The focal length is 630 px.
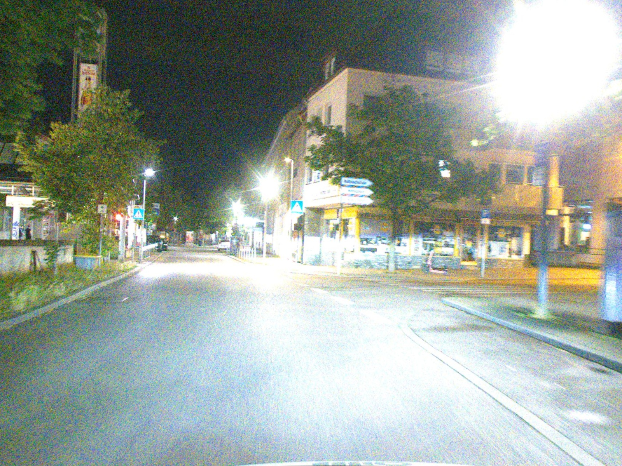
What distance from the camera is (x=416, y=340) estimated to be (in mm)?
8828

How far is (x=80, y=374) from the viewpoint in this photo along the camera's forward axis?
6726mm

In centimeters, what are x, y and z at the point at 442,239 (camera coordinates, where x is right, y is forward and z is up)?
(732, 3458, -34)

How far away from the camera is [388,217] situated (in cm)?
3130

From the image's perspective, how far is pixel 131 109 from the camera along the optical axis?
2402 centimetres

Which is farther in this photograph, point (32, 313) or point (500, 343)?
point (32, 313)

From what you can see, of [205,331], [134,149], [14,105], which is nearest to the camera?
[205,331]

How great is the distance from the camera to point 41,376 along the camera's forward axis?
261 inches

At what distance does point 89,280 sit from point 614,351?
1362 centimetres

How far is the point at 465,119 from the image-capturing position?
3316cm

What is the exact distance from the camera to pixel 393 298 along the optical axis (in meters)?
14.6

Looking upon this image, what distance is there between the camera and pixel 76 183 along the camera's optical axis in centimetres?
1690

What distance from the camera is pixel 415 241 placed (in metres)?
33.8

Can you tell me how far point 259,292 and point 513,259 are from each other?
75.2 feet

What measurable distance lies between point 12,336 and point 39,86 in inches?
203

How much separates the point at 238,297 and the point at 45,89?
19.4ft

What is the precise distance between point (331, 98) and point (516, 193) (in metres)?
11.0

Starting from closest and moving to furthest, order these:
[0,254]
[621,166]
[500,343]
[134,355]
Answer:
[134,355] → [500,343] → [0,254] → [621,166]

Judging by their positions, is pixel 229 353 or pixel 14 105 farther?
pixel 14 105

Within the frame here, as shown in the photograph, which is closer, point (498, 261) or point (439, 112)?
point (439, 112)

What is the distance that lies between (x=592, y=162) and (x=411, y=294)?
1118 inches

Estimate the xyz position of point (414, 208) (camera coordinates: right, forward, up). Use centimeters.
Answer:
(482, 2908, 108)

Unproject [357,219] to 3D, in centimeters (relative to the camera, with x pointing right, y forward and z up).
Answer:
(243, 3276, 68)
